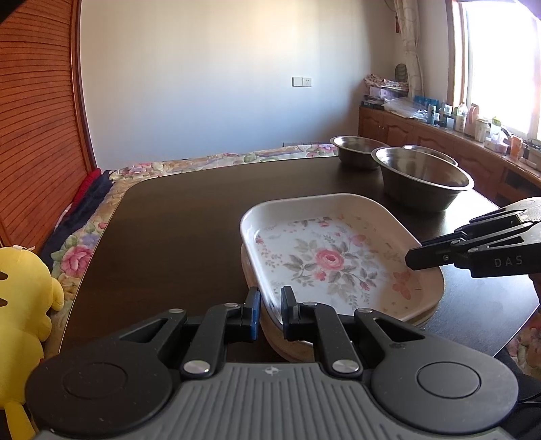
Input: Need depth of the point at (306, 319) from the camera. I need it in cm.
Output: around 9.9cm
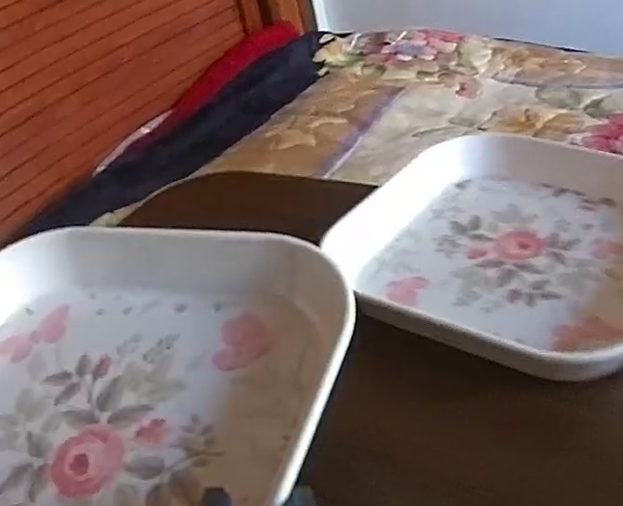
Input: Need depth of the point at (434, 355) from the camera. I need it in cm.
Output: around 25.6cm
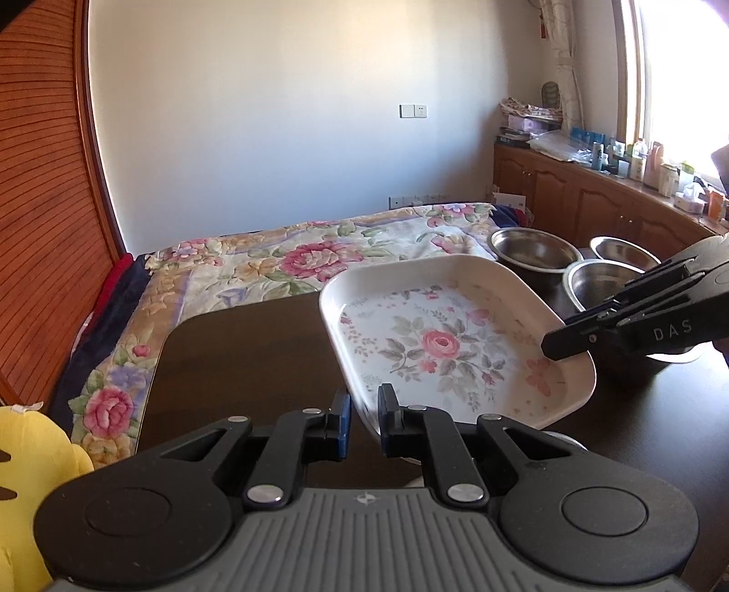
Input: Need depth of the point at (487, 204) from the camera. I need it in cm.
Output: around 130.7cm
